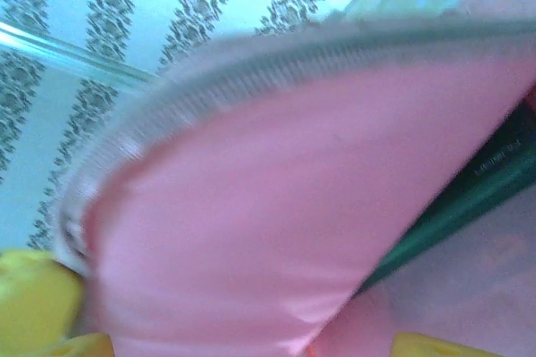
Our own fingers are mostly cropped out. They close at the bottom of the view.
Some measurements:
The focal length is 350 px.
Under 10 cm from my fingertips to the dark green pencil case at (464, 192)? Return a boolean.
false
